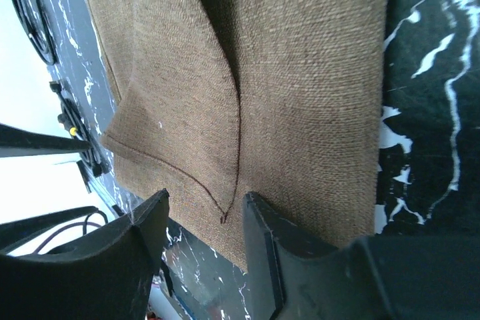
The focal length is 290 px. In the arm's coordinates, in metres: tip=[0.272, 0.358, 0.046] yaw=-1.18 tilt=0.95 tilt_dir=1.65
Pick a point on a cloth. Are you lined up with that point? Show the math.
Cloth: at (246, 77)
Where the gripper would land if it went straight down: (234, 181)
Gap right in the picture ≈ 0.005 m
Gap up in the picture ≈ 0.060 m
Picture right, in the arm's axes = (cos(yaw), sin(yaw)) = (cos(-1.18), sin(-1.18)) = (0.381, -0.925)
Picture up, in the arm's axes = (-sin(yaw), cos(yaw)) = (0.925, 0.381)
Move = gap right × picture right + gap up × picture up = 0.005 × (0.381, -0.925) + 0.060 × (0.925, 0.381) = (0.057, 0.018) m
Target = tip + move = (0.272, 0.358) + (0.057, 0.018) = (0.329, 0.376) m
Distance to move = √(0.057² + 0.018²) = 0.060 m
Lined up (within 0.02 m)? 0.060 ≥ 0.02, so no
